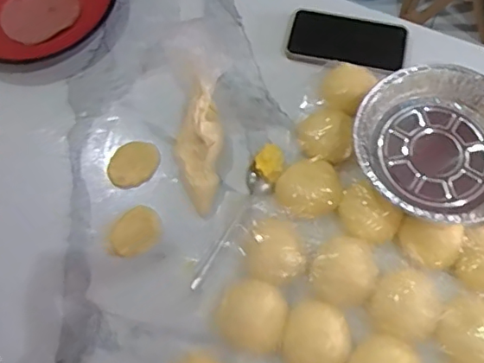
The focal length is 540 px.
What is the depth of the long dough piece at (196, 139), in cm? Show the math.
Endpoints: (208, 87), (196, 210)
Physical size: about 13.9 cm
Size in pixels = sqrt((208 - 196)^2 + (210 - 87)^2) = 124 px
Depth = focal length * physical size / size in pixels = 540 * 13.9 / 124 = 60.5 cm
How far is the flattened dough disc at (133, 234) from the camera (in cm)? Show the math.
Endpoints: (108, 232), (161, 232)
Physical size: about 5.8 cm
Size in pixels = 161 - 108 = 53 px
Depth = focal length * physical size / size in pixels = 540 * 5.8 / 53 = 59.1 cm
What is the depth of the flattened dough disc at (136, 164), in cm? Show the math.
Endpoints: (107, 164), (158, 164)
Physical size: about 5.8 cm
Size in pixels = 158 - 107 = 51 px
Depth = focal length * physical size / size in pixels = 540 * 5.8 / 51 = 61.4 cm
